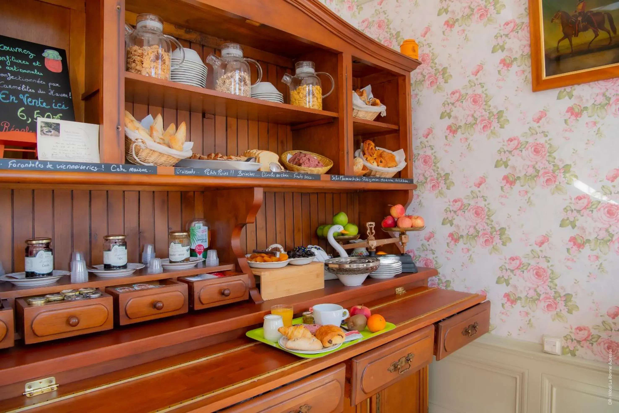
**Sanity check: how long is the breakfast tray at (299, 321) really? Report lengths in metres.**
0.4

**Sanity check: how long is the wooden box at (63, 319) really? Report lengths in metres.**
0.2

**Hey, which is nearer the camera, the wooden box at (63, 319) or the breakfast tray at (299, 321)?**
wooden box

